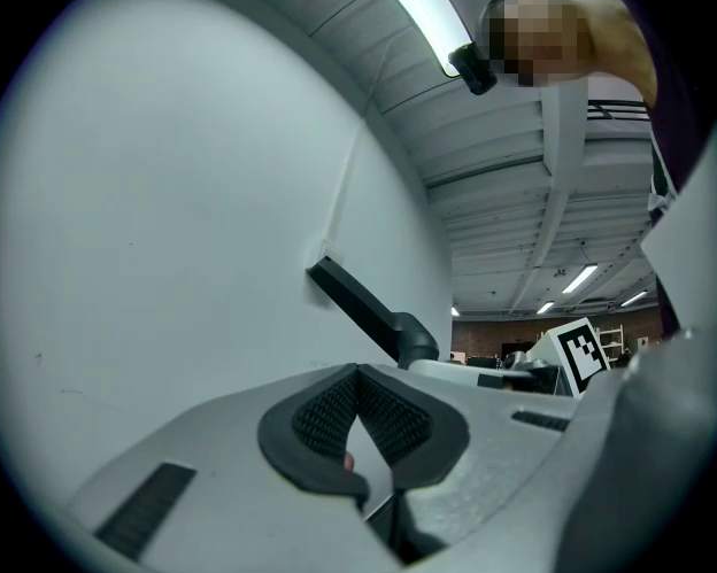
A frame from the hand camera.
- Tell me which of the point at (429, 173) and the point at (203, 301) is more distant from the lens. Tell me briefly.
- The point at (429, 173) is further away.
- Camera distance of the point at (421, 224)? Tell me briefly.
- Maybe 1.17 m.
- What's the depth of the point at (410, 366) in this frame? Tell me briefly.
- 0.14 m.
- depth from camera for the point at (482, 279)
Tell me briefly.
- Around 3.14 m.
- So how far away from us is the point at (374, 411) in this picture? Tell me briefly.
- Maybe 0.09 m.
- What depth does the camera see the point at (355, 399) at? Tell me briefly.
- Around 0.10 m.
